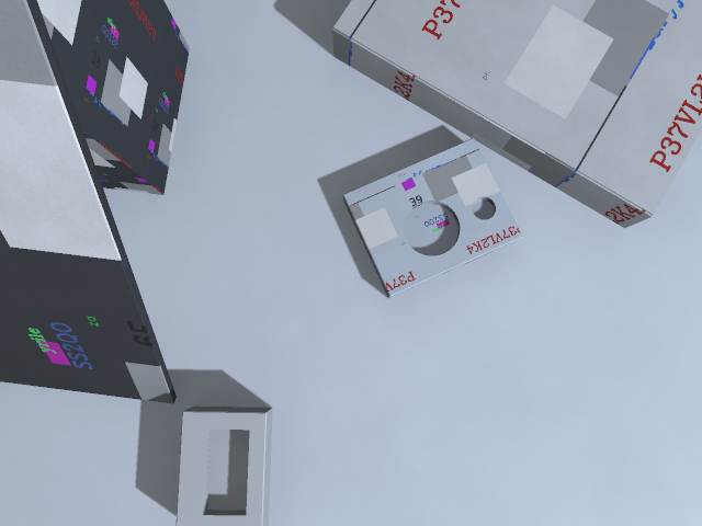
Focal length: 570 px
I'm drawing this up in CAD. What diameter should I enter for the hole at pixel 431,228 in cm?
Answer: 3.1 centimetres.
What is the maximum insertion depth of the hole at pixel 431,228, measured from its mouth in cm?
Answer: 0.6 centimetres.
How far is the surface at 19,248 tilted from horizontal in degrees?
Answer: 58 degrees.
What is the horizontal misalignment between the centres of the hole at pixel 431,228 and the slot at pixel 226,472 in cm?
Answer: 16.4 centimetres.
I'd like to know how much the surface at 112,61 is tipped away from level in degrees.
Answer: 90 degrees.
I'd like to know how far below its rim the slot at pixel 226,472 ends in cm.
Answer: 0.9 centimetres.
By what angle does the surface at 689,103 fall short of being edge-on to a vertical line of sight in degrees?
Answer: 90 degrees.
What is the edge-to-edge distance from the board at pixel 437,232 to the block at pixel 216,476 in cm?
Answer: 8.7 centimetres.
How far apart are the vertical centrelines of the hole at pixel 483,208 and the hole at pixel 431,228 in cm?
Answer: 3.1 centimetres.
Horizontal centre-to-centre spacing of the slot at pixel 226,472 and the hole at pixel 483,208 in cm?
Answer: 19.1 centimetres.
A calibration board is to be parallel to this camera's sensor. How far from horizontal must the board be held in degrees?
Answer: 8 degrees.
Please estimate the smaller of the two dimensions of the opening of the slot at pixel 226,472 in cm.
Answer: 2.1 centimetres.
